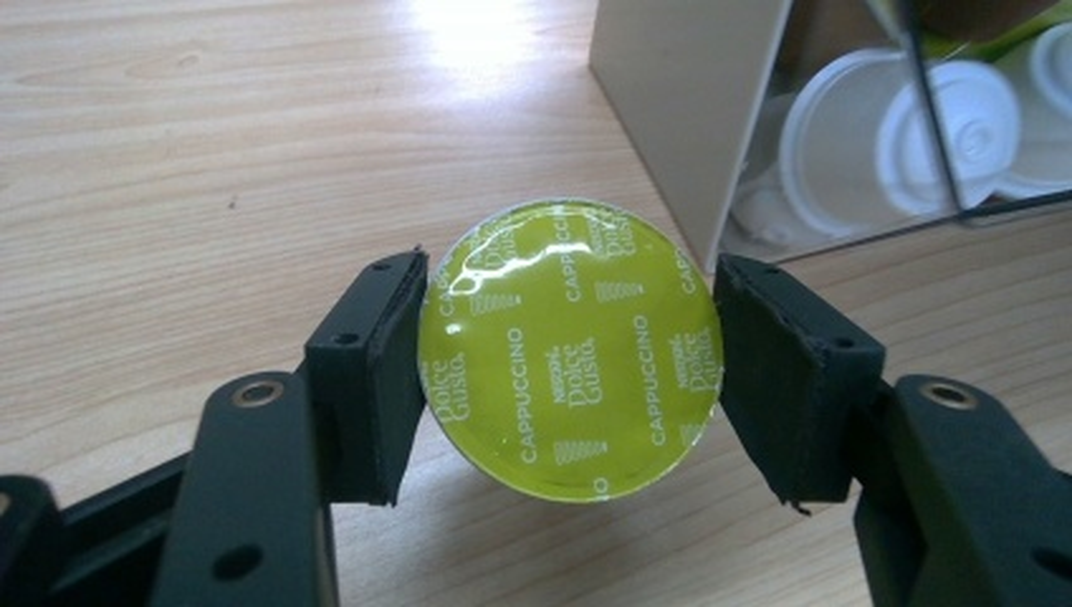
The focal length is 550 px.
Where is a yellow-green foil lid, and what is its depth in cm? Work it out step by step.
Location: (570, 347)
Edge pixels: (420, 351), (721, 351)
Apparent size = 721 - 420 = 301 px
True size: about 4.9 cm
Distance from the camera = focal length * true size / apparent size = 550 * 4.9 / 301 = 9.0 cm
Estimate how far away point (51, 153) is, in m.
0.200
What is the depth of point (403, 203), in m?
0.199
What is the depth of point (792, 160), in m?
0.151
